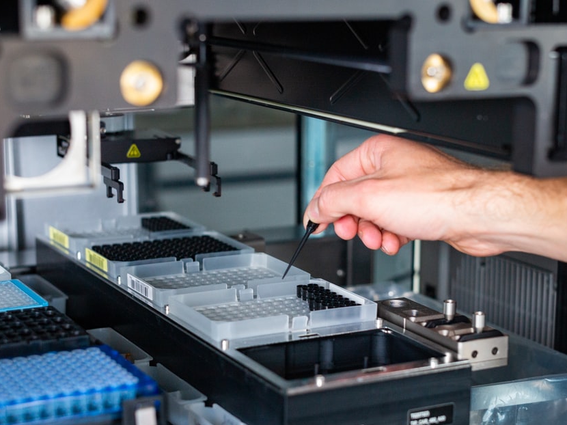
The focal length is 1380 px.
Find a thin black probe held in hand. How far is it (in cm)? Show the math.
Position in the image: (300, 244)
Opposite edges: (281, 279), (313, 222)
Size in pixels = √((313 − 281)² + (279 − 222)²) = 65 px
Actual size ≈ 4.0 cm
Distance from the camera = focal length × actual size ÷ size in pixels = 1380 × 4.0 ÷ 65 = 84.9 cm
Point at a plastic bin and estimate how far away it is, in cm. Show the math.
Position in the image: (264, 311)
Opposite edges: (170, 313), (376, 308)
Size in pixels = √((376 − 170)² + (313 − 308)²) = 206 px
Actual size ≈ 12.1 cm
Distance from the camera = focal length × actual size ÷ size in pixels = 1380 × 12.1 ÷ 206 = 81.1 cm
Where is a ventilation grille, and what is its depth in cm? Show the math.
Position in the image: (507, 294)
Opposite edges: (451, 265), (554, 319)
Size in pixels = √((554 − 451)² + (319 − 265)²) = 116 px
Actual size ≈ 8.3 cm
Distance from the camera = focal length × actual size ÷ size in pixels = 1380 × 8.3 ÷ 116 = 98.7 cm
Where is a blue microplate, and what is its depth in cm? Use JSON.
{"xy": [24, 390], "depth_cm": 70.7}
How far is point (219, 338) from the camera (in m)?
0.775
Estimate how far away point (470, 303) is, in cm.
102.9
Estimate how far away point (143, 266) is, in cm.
90.4
